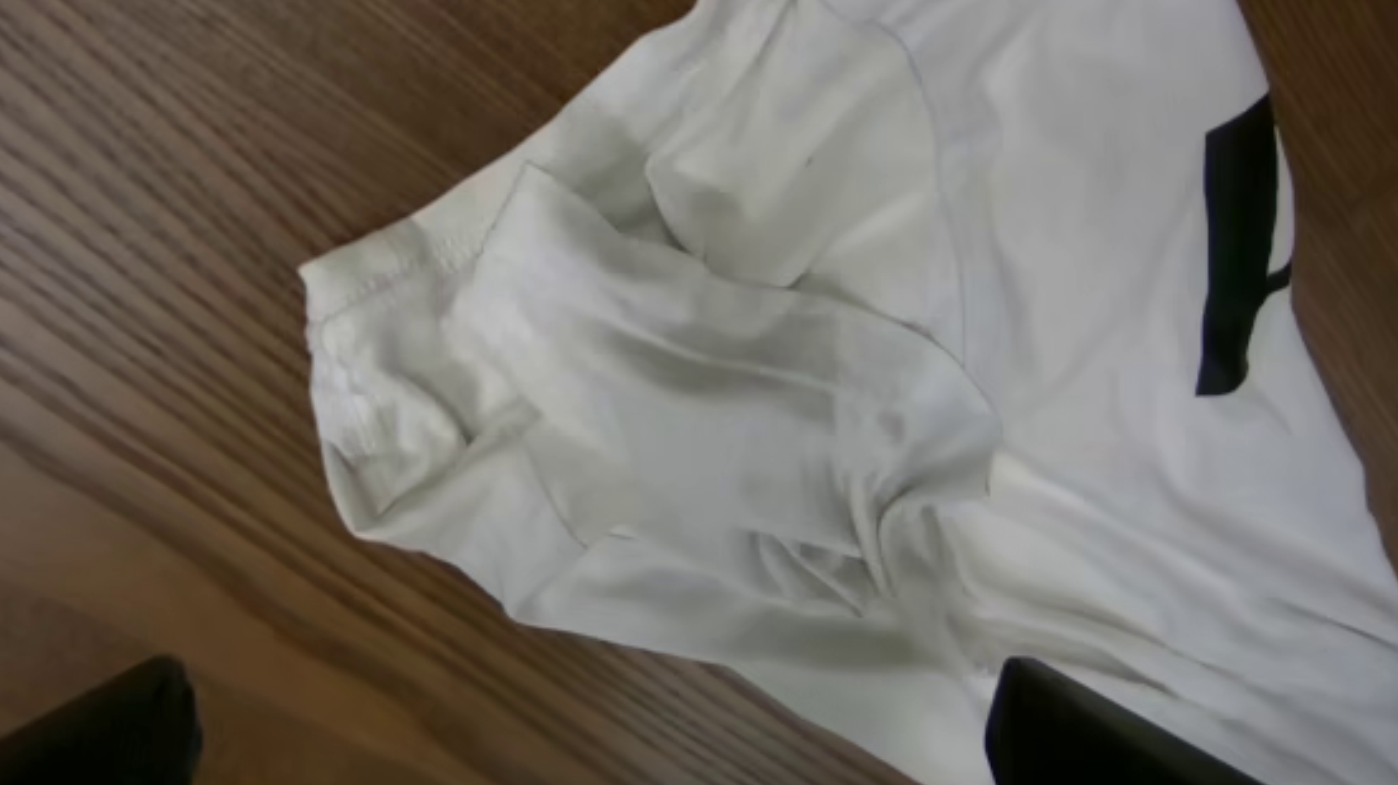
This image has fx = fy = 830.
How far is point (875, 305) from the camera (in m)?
0.227
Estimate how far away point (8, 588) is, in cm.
23.8
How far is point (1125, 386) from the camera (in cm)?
24.9
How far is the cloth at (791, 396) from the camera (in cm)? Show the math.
True size ≈ 31.1 cm
Endpoints: (312, 396), (1325, 396)
Apparent size = 1325 - 312 = 1013 px
Distance = focal length * true size / apparent size = 830 * 31.1 / 1013 = 25.5 cm
